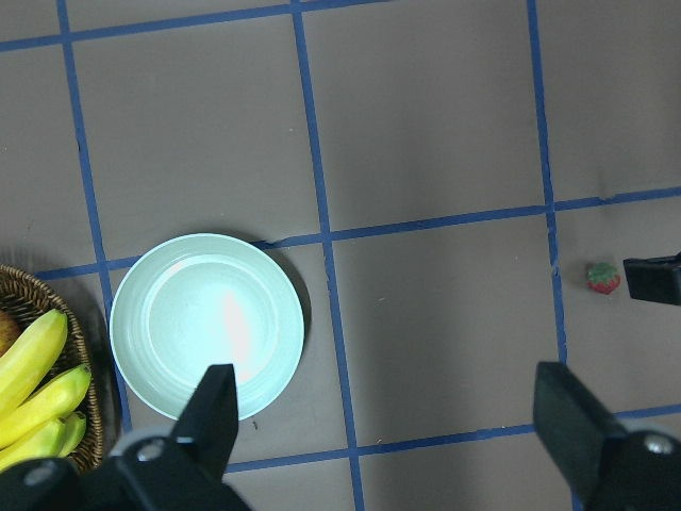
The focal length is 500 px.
How far off are the gripper fingertips from the plate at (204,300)? Measure in cm.

approximately 39.4cm

